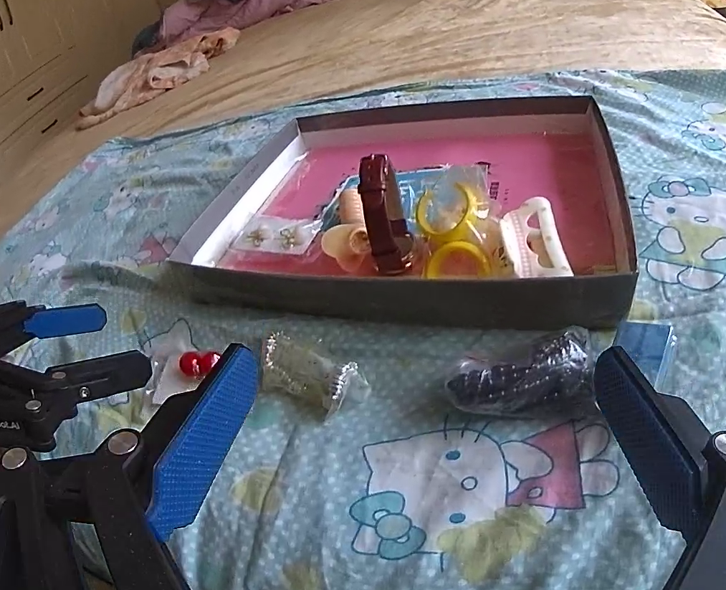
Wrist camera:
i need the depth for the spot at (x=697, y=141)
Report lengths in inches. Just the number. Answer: 11.2
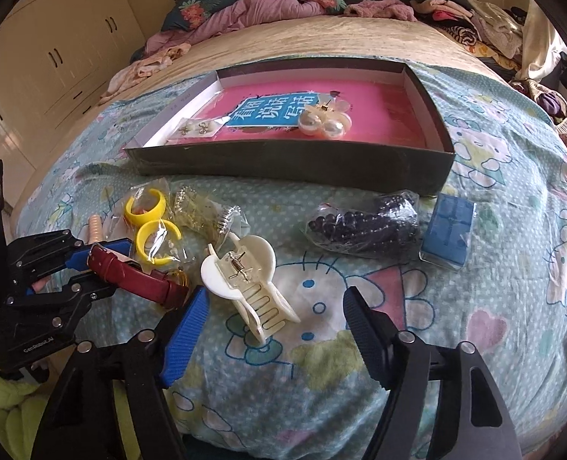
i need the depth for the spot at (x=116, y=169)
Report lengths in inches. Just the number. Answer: 9.4
